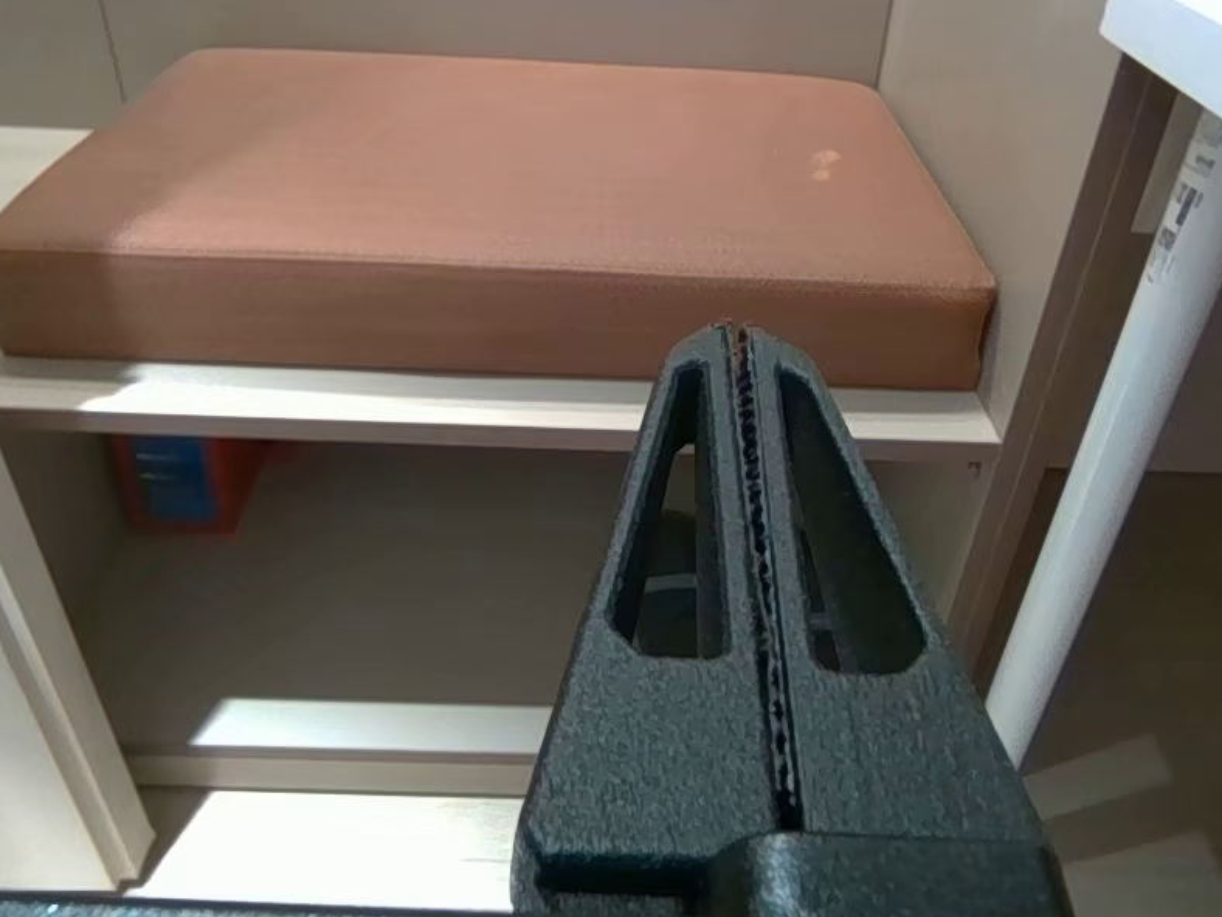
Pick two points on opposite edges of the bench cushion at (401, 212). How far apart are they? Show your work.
Real size ≈ 67.8 cm
Opposite edges: (16, 197), (966, 235)
Apparent size = √((966 − 16)² + (235 − 197)²) = 951 px
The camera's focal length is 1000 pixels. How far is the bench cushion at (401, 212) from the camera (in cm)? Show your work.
Depth = focal length × real size / apparent size = 1000 × 67.8 / 951 = 71.3 cm
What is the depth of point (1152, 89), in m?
0.534
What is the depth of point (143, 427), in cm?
66.8
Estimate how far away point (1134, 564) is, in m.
1.171
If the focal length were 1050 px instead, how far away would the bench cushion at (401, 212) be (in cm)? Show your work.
Depth = focal length × real size / apparent size = 1050 × 67.8 / 951 = 74.9 cm
